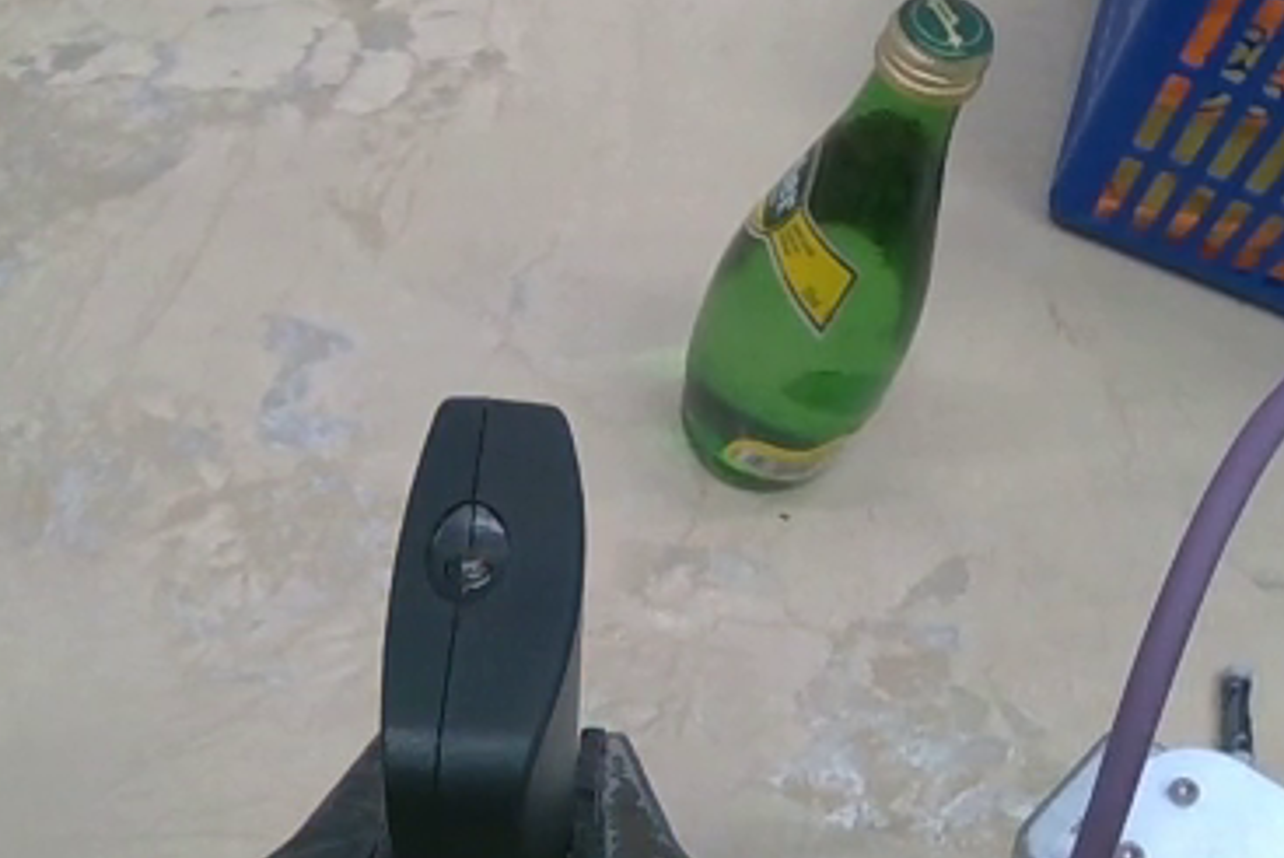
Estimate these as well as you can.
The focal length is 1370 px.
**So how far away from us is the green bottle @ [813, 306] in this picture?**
roughly 15.8 inches

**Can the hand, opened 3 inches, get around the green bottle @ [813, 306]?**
yes

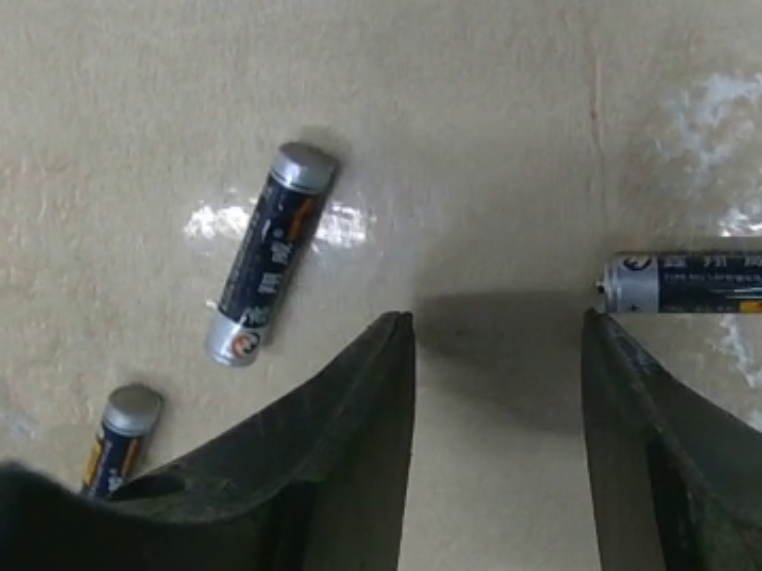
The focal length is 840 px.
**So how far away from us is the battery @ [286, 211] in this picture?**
roughly 5.6 inches

